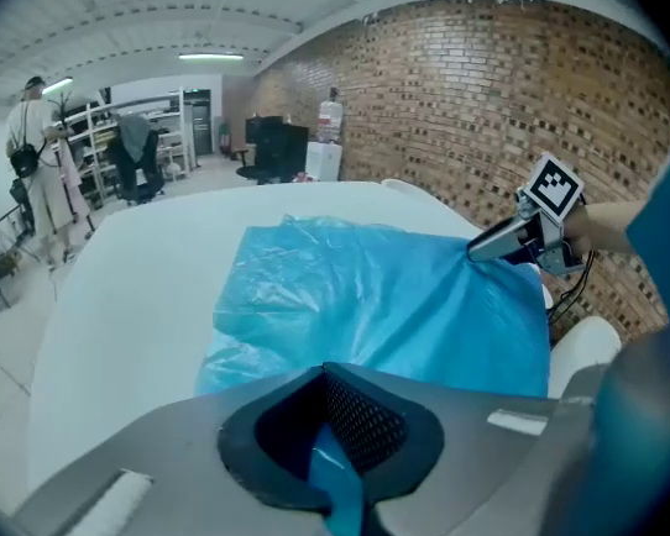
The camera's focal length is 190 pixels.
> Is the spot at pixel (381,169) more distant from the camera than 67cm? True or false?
True.
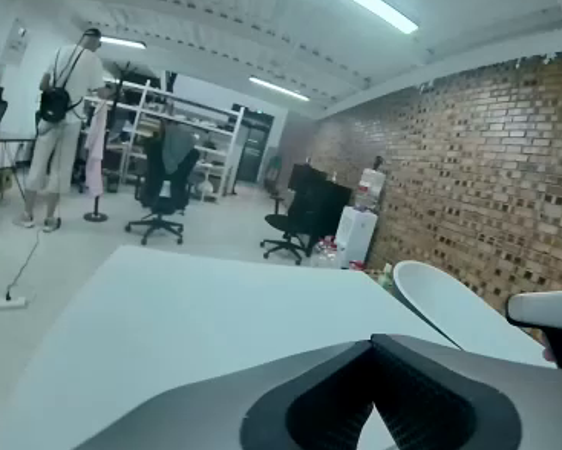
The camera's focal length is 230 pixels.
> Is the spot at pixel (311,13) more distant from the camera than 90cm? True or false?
True.
